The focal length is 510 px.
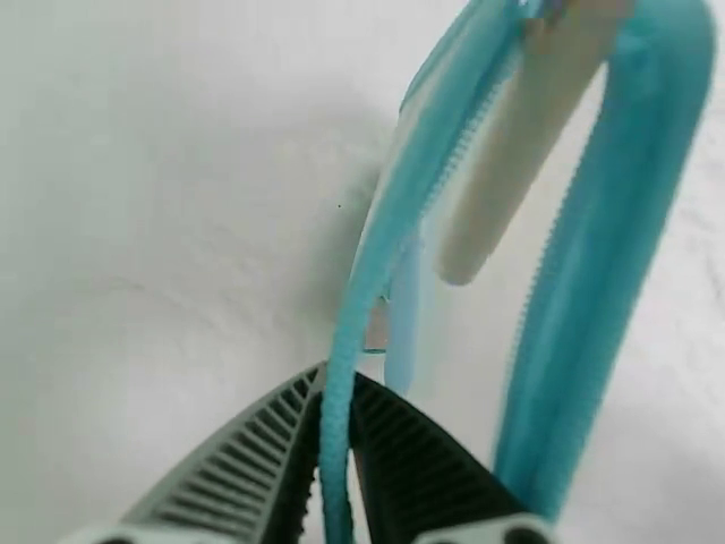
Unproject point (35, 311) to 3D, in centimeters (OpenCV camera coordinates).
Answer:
(-20.3, 2.3, 31.9)

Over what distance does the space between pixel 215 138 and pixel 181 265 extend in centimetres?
8.0

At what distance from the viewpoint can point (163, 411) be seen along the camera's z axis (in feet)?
1.008

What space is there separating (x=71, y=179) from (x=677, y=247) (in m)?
0.360

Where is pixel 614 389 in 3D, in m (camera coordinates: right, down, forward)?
(0.139, 0.063, 0.282)

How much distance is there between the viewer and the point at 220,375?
12.00 inches

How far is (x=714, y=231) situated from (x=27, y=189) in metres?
0.407

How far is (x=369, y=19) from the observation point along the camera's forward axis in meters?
0.305

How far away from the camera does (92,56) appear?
32.4 centimetres

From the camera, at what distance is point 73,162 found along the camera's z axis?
12.68 inches

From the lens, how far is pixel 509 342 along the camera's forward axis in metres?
0.288

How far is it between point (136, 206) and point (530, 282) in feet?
0.787

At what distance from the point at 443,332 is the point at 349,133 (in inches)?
5.09

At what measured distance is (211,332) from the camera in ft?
1.007

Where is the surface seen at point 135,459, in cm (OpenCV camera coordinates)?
(-13.5, 11.1, 30.8)

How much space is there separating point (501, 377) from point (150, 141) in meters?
0.253

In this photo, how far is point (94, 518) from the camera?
30.8 centimetres

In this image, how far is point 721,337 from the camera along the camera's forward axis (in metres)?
0.277
